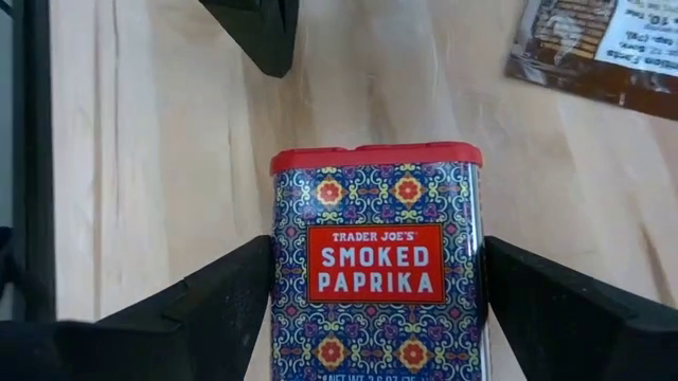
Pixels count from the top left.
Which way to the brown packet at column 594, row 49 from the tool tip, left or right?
Right
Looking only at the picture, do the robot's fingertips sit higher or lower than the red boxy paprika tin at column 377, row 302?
Higher
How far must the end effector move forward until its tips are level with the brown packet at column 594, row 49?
About 54 millimeters
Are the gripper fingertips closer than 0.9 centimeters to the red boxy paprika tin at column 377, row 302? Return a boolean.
False
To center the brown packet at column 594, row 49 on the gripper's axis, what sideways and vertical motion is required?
Right by 91 millimeters, then up by 62 millimeters
